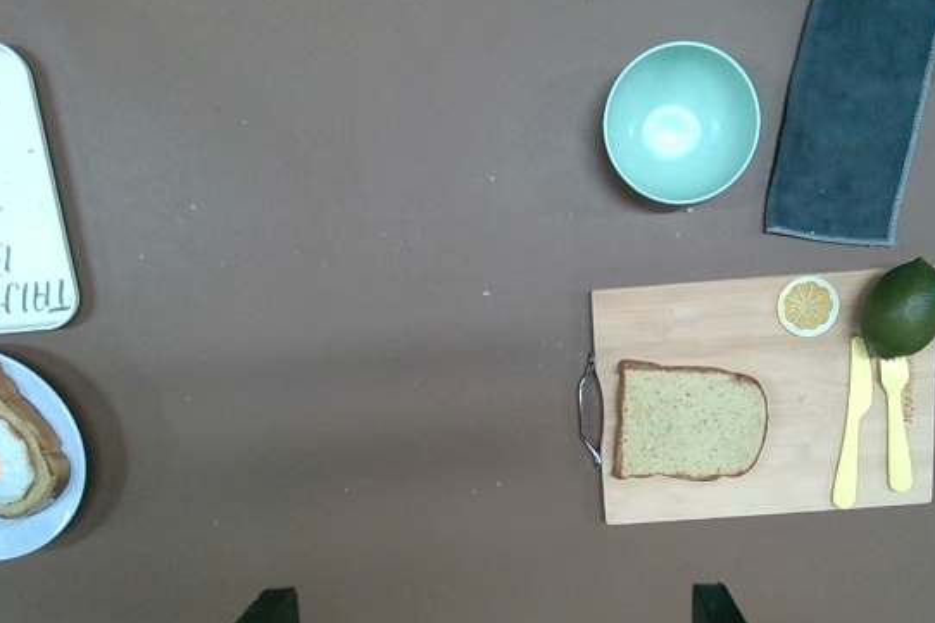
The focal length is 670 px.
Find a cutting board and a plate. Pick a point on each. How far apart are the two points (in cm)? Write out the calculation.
Cutting board: pixel (701, 323), depth ≈ 63.7 cm
Plate: pixel (30, 539), depth ≈ 66.3 cm
Gap in the image plane ≈ 69.8 cm
Depth gap = 66.3 − 63.7 = 2.6 cm
Distance = √(gap in the image plane² + depth gap²) = √(69.8² + 2.6²) = 69.8 cm
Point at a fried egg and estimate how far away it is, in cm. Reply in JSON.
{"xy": [4, 435], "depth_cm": 62.6}
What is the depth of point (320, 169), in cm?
62.8
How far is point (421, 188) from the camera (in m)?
0.630
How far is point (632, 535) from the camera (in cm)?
68.4
